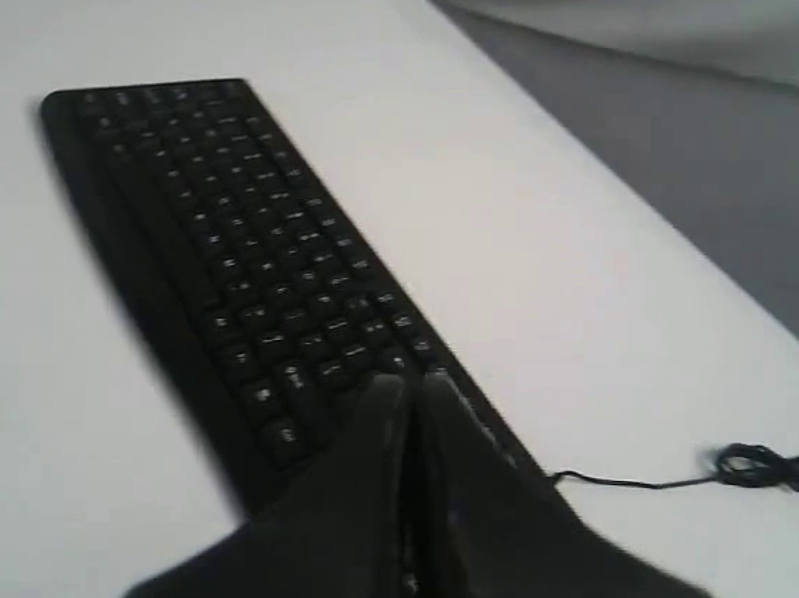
Query: What left-right shift would put the TCP in line with the keyboard at pixel (266, 306) (centimetres)?
Result: left 7.2
Query: The keyboard at pixel (266, 306): still ahead of the fingertips after they advance 30 centimetres in the direction they face?
Result: no
